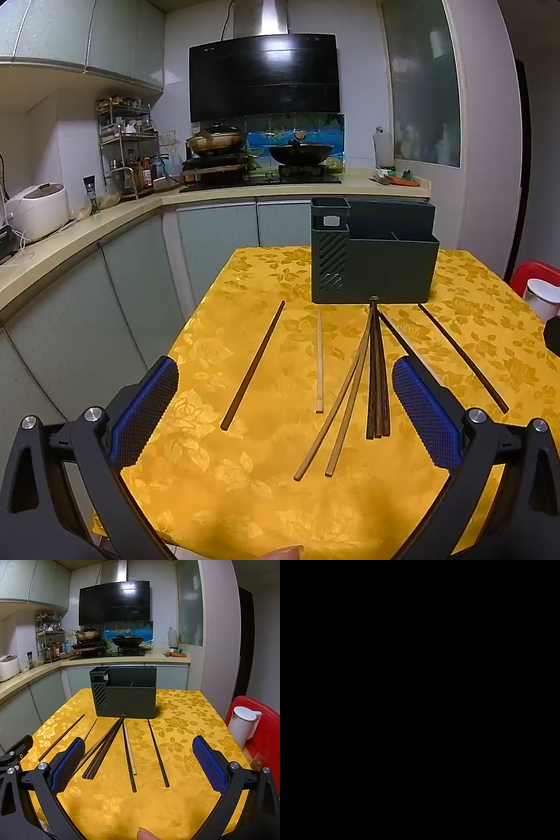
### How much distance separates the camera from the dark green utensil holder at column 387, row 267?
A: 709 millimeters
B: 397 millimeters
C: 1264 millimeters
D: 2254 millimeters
B

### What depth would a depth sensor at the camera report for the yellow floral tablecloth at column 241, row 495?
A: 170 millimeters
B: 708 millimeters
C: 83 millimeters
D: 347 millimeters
A

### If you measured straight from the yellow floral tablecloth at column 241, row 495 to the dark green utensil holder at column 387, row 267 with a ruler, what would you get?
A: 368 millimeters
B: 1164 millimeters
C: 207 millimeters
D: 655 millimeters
A

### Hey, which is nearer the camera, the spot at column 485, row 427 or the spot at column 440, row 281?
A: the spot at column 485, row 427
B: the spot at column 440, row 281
A

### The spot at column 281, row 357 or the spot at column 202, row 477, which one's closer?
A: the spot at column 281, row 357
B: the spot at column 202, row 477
B

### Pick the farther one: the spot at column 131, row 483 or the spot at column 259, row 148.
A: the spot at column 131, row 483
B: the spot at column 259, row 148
B

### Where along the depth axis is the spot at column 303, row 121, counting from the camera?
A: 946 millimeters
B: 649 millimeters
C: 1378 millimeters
C

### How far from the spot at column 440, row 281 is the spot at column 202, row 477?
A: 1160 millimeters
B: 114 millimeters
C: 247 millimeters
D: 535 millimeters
D

